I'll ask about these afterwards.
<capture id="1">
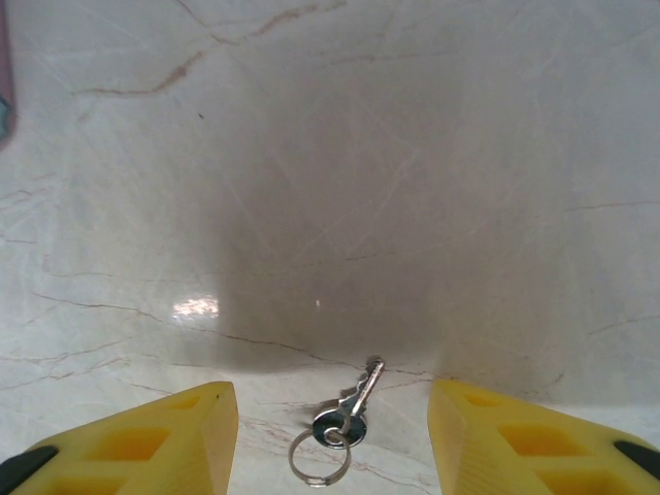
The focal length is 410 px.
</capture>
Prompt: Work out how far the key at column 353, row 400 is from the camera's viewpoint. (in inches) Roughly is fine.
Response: 4

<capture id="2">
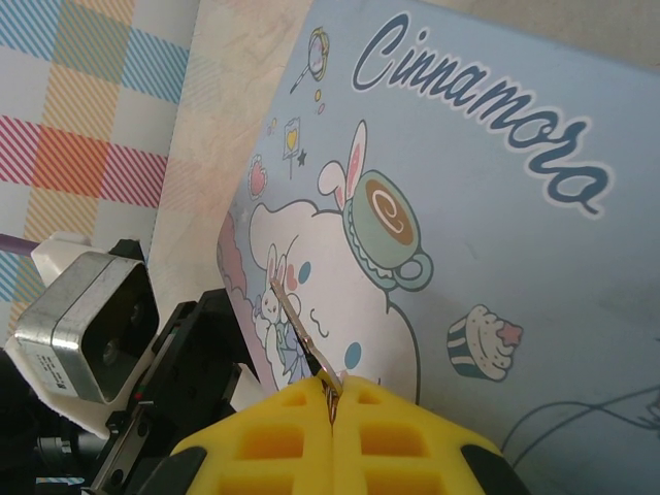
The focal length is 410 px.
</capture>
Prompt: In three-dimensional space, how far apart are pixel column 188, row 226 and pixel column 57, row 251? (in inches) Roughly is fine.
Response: 13

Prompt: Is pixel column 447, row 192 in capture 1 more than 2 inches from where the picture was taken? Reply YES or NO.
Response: YES

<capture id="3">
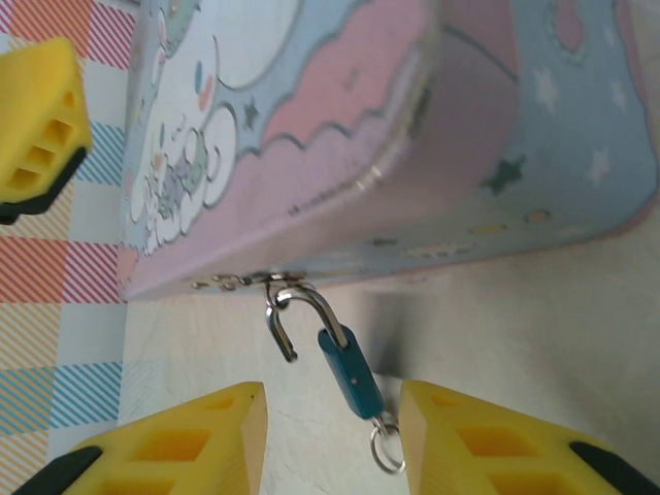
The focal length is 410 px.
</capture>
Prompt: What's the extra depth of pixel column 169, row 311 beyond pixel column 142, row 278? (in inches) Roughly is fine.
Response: 10

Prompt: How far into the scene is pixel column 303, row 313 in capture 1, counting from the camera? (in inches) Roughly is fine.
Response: 4

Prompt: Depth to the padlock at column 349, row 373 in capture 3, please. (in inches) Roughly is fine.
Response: 5

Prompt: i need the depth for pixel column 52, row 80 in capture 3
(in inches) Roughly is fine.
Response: 6

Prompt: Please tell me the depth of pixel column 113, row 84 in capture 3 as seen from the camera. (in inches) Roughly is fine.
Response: 24

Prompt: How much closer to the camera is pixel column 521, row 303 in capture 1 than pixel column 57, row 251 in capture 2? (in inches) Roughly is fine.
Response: 3

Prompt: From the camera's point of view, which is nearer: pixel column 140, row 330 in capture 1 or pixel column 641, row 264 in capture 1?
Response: pixel column 641, row 264 in capture 1

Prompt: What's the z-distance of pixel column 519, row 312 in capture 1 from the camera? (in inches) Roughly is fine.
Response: 3

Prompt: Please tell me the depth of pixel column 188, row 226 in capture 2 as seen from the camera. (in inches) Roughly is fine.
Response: 19

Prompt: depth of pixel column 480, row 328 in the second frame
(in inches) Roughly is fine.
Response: 3

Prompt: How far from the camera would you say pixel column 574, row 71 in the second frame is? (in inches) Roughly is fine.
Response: 3

